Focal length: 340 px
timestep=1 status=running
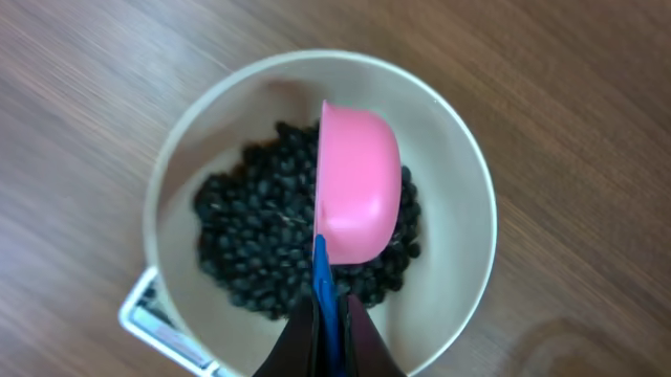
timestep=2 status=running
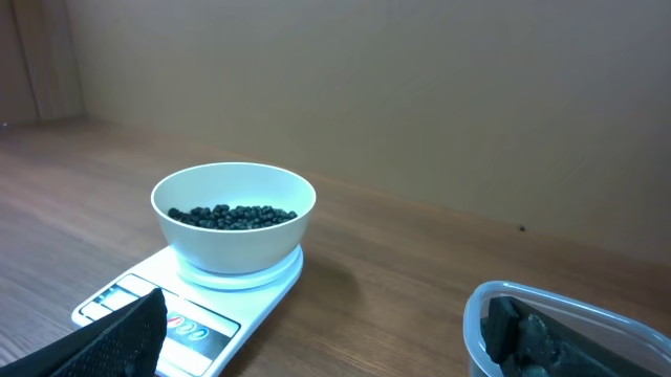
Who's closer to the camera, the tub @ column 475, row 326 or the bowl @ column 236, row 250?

tub

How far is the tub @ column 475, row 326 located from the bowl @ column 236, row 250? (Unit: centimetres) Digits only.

20.6

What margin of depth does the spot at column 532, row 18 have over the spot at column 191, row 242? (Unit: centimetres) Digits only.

17.8

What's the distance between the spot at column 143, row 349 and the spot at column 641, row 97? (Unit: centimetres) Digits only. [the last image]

61.6

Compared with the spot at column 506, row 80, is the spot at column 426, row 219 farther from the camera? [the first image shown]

no

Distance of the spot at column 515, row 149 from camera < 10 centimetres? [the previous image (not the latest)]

no

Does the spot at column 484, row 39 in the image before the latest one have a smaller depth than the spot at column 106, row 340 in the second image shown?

no

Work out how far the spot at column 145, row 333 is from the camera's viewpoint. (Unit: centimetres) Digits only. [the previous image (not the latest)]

23.9

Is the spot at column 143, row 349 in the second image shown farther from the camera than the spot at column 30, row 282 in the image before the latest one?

no

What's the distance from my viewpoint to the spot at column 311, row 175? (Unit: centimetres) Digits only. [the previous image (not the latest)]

20.9

